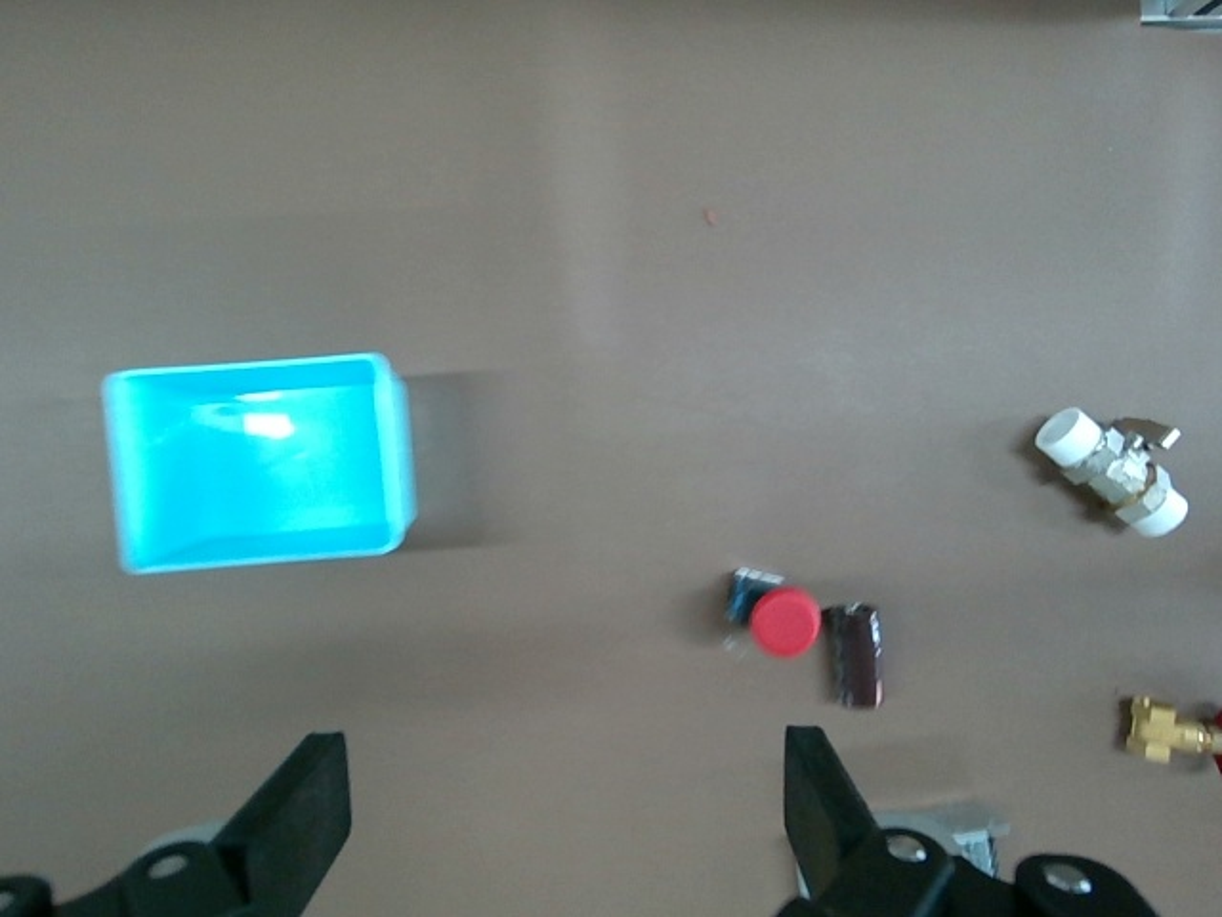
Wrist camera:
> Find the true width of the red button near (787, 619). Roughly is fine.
Somewhere near 4 centimeters.
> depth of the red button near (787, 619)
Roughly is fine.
I'd estimate 41 centimeters.
